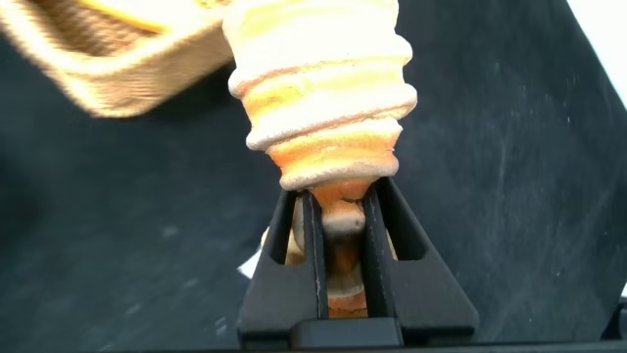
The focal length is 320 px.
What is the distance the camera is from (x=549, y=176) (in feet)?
1.17

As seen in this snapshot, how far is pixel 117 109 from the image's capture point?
194 mm

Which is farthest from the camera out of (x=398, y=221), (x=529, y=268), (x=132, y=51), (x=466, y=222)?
(x=529, y=268)

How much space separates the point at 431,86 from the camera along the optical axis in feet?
1.01

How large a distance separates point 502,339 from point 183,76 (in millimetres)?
361

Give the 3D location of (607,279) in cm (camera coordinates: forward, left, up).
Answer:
(37.4, -35.8, -12.4)

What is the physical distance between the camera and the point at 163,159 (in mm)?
209

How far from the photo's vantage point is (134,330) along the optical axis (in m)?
0.19

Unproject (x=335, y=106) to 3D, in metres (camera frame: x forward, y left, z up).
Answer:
(0.081, -0.007, 0.018)

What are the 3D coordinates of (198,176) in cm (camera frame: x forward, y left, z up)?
(21.6, 7.4, -0.1)

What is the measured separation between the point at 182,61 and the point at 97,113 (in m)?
0.06

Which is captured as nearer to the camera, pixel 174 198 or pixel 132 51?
pixel 132 51

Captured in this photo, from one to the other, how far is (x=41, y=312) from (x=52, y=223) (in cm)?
4.9

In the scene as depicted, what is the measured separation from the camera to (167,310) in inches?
7.81

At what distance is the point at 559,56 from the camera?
0.40 metres

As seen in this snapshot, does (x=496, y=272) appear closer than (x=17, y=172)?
No

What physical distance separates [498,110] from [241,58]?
341 mm

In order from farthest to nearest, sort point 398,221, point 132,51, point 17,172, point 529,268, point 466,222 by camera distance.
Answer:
point 529,268 → point 466,222 → point 17,172 → point 132,51 → point 398,221

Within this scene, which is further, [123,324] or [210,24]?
[123,324]

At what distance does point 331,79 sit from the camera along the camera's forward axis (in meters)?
0.08

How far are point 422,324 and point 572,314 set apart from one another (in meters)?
0.41

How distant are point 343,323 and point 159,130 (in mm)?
193

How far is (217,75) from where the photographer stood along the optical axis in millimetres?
230
